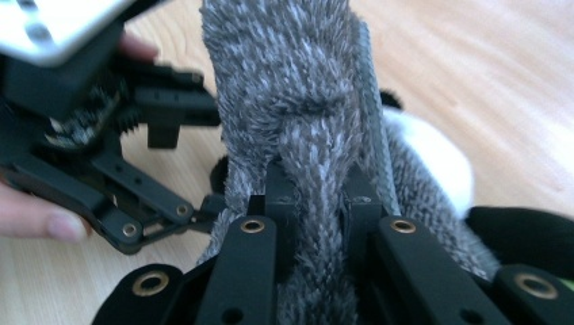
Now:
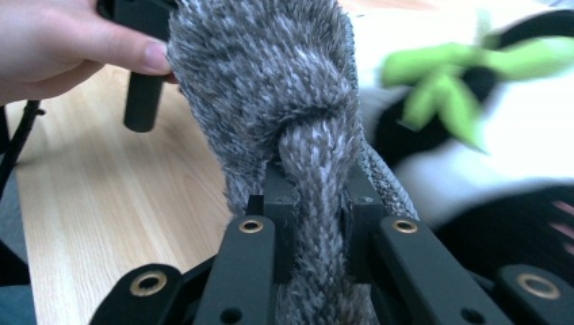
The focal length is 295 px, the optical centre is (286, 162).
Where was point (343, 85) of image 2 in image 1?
moved
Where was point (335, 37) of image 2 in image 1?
moved
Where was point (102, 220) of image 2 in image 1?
[62, 303]
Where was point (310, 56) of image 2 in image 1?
moved
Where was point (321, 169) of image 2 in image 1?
moved
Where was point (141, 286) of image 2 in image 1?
on the gripper
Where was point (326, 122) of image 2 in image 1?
moved
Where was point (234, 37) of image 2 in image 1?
moved
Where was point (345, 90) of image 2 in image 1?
moved
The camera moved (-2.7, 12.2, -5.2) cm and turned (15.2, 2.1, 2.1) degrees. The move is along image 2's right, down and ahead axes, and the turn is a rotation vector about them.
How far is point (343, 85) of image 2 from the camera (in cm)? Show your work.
Match in image 1: it moved, so can't triangulate
Depth by eye: about 8.7 cm
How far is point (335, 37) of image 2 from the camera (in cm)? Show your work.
Match in image 1: it moved, so can't triangulate
Depth by eye: about 9.0 cm
